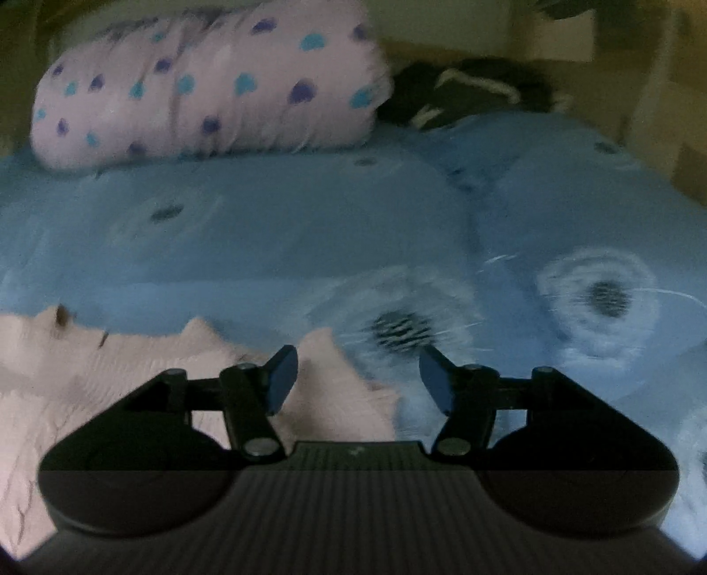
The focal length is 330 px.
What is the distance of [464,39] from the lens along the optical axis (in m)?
0.903

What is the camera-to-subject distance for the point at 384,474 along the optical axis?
49 mm

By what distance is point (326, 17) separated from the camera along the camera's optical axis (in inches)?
18.16

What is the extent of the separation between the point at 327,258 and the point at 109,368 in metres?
0.227

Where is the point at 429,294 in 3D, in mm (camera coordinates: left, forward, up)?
(-63, 283, -19)

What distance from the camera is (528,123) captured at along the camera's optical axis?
53.3 cm

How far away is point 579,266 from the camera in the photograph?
0.802ft

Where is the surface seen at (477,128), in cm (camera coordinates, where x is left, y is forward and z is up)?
(-23.9, 57.9, 28.7)

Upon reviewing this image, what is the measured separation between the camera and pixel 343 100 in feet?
1.718

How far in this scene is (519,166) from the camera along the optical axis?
417 millimetres

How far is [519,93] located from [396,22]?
19.23 inches

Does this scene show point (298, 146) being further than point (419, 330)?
Yes

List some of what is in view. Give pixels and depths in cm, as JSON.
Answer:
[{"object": "blue pillow", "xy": [574, 247], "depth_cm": 26.5}]

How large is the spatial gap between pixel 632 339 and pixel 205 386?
0.284m

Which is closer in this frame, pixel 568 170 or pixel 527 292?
pixel 527 292

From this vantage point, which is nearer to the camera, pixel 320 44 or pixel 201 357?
pixel 201 357

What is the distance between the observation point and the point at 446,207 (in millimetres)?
438

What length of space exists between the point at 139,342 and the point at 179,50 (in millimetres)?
578
